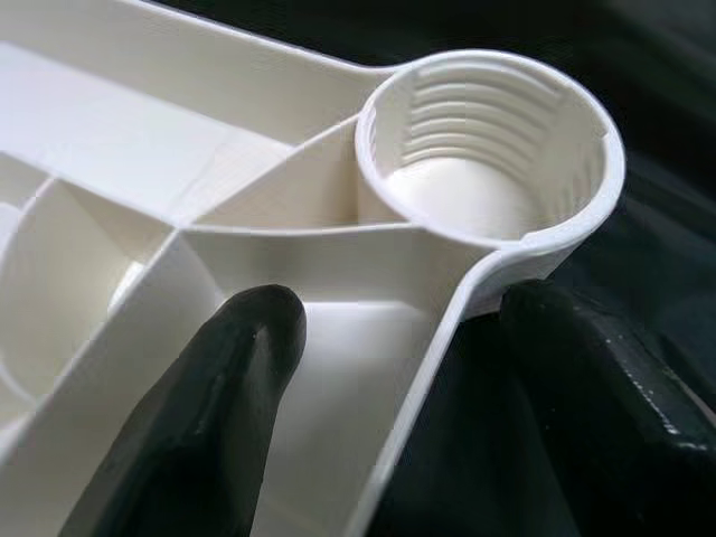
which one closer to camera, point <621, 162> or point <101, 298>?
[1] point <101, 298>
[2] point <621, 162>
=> [2]
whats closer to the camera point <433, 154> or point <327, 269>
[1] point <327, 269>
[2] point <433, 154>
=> [1]
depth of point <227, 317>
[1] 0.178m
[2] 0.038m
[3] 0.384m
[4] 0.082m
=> [4]
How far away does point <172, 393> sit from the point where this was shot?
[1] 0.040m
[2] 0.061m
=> [2]
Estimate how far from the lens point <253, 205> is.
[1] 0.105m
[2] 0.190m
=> [1]
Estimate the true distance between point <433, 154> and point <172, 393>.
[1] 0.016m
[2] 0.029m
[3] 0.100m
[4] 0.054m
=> [3]
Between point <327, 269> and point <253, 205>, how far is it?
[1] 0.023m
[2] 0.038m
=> [1]
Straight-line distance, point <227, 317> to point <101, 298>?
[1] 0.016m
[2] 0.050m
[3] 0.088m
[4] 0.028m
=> [2]
